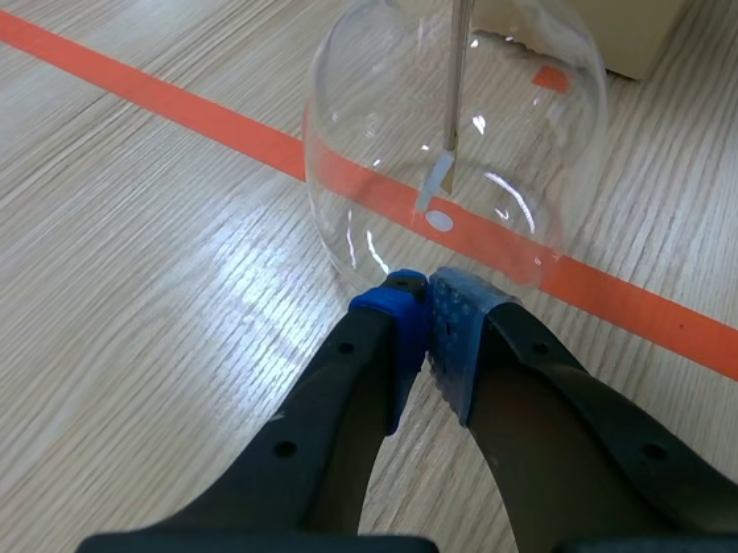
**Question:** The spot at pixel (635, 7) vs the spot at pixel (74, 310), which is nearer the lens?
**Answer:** the spot at pixel (74, 310)

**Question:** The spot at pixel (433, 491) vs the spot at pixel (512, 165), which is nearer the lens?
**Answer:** the spot at pixel (433, 491)

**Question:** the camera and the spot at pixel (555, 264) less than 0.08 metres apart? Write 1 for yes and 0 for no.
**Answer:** 0

